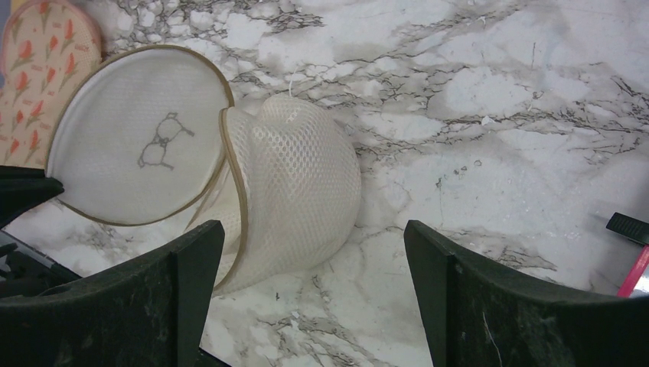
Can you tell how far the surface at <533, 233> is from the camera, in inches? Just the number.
10.4
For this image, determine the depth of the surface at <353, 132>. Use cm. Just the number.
32.4
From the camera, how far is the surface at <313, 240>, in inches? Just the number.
10.5
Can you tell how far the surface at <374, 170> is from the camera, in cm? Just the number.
31.3
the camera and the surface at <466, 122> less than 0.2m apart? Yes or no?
No.
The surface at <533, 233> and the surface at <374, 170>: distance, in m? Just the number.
0.140
